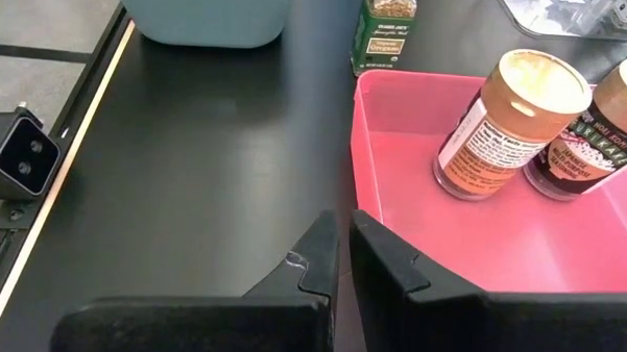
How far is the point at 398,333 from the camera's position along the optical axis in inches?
2.54

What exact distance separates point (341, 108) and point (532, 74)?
165mm

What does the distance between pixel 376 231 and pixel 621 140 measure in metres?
0.244

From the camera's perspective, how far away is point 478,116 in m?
0.228

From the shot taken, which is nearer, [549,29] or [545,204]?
[545,204]

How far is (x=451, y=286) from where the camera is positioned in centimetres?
6.1

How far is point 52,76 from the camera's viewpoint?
1.387m

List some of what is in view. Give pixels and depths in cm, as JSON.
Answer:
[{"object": "pink bin", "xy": [404, 209], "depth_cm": 27.6}]

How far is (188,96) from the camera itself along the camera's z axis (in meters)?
0.319

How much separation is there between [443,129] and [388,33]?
0.337 feet

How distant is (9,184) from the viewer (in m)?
0.218

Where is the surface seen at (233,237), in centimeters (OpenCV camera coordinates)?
(-5.8, 4.5, 24.9)

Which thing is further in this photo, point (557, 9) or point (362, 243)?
point (557, 9)

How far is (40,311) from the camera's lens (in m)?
0.210

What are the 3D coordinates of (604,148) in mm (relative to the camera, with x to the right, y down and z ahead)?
(209, -20, 237)

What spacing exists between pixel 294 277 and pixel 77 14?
2.095 meters

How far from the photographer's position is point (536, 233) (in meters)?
0.276

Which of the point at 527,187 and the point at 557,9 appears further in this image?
the point at 557,9
